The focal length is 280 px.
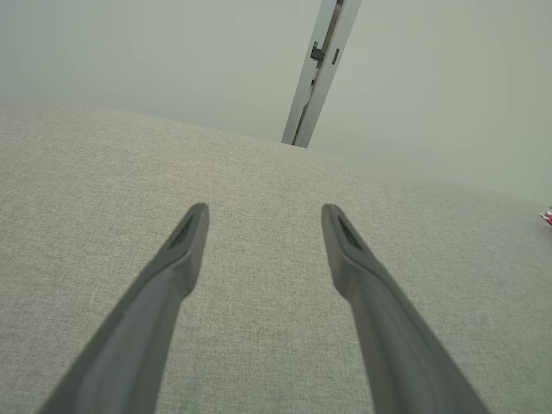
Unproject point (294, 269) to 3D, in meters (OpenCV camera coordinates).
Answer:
(0.015, 0.052, 0.237)

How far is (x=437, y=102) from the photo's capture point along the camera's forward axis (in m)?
0.739

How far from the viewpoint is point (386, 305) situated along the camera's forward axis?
2.74 inches

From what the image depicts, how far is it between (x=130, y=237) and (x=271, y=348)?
0.135m

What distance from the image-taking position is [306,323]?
0.668 ft

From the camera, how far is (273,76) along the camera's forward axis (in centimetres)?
65.5

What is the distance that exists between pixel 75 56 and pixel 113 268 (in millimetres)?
639

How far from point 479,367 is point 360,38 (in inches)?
25.76

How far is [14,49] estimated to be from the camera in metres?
0.550

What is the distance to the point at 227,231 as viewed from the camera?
0.248 m

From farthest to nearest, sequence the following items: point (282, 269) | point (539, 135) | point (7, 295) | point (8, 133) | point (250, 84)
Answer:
point (539, 135) → point (250, 84) → point (8, 133) → point (282, 269) → point (7, 295)

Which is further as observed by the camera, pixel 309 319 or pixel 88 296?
pixel 309 319

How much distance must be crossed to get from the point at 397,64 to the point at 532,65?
36.1 centimetres

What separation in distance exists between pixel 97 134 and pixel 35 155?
0.250 feet

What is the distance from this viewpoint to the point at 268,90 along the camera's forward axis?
0.673 m

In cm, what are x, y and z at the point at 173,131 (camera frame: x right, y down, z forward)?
(-14.6, -10.7, 38.5)

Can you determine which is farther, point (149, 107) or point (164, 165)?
point (149, 107)

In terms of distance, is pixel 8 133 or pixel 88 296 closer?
pixel 88 296

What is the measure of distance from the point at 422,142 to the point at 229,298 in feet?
2.595

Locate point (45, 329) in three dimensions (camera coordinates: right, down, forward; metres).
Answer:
(-0.134, 0.072, 0.152)

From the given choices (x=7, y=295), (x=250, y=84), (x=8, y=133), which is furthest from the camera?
(x=250, y=84)

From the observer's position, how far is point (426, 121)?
76.9cm

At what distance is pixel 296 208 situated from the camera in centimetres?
30.0
